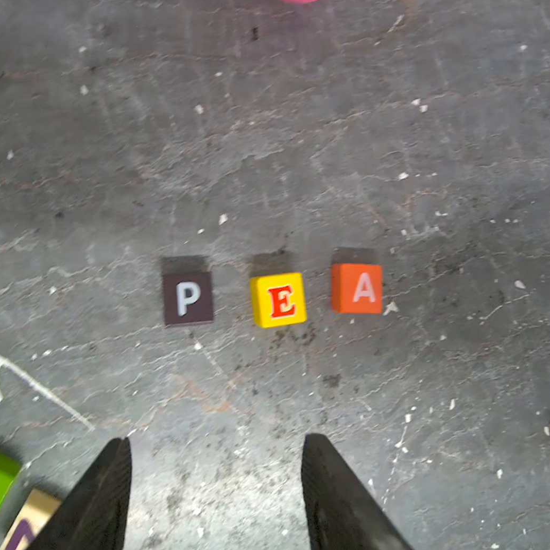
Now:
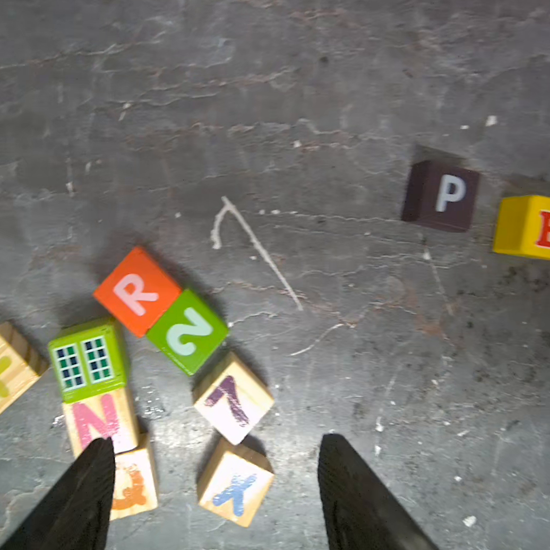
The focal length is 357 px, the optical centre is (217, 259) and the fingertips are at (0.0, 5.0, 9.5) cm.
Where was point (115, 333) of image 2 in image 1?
out of view
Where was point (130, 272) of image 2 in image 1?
out of view
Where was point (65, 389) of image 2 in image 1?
out of view
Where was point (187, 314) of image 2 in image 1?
out of view
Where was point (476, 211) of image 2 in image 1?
[222, 300]
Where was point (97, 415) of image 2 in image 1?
out of view
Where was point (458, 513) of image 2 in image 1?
out of view
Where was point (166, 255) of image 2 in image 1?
out of view
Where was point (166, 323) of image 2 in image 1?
out of view
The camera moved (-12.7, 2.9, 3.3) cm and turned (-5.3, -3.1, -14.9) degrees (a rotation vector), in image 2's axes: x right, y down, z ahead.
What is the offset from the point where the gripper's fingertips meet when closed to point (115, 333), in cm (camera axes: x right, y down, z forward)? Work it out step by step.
Match in image 1: out of view, so can't triangulate
Estimated depth ≈ 16.4 cm
Right of the camera ≈ -4.7 cm
Down from the camera ≈ 3.2 cm
Offset = (right, down, depth) - fingertips = (-4.7, 3.2, 16.4) - (0.0, 5.0, 9.5) = (-4.7, -1.8, 6.9) cm
Is that point where the fingertips would close? no
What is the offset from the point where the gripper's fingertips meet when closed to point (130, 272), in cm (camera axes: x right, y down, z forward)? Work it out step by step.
Match in image 1: out of view, so can't triangulate
Estimated depth ≈ 16.4 cm
Right of the camera = (x - centre x) · depth / focal length = (130 - 217) · 16.4 / 357 = -4.0 cm
Down from the camera = (y - centre y) · depth / focal length = (272 - 259) · 16.4 / 357 = 0.6 cm
Offset = (right, down, depth) - fingertips = (-4.0, 0.6, 16.4) - (0.0, 5.0, 9.5) = (-4.0, -4.4, 6.9) cm
Is that point where the fingertips would close? no
